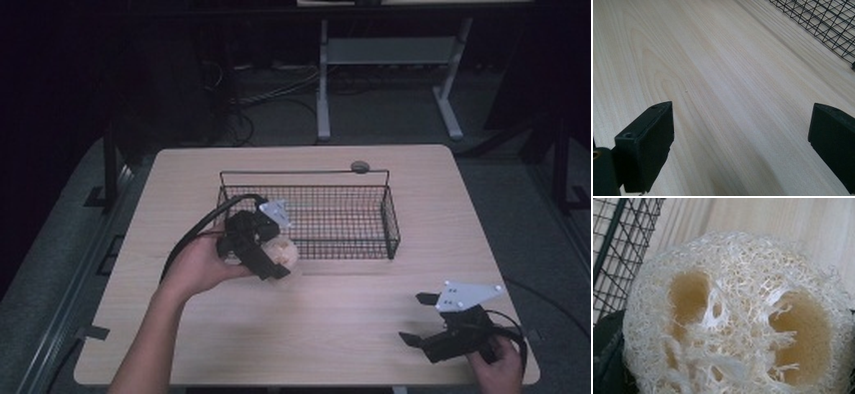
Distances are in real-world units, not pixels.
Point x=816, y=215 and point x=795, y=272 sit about 17.9 centimeters from each other.
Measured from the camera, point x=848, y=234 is 24.6 centimeters away.
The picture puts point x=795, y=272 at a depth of 8.5 centimeters.
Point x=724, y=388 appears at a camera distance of 7.6 centimeters.
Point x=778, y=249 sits 8.7 centimeters from the camera.
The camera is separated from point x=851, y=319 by 8.8 centimeters.
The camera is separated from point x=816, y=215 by 24.8 centimeters.
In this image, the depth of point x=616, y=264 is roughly 23.0 centimeters.
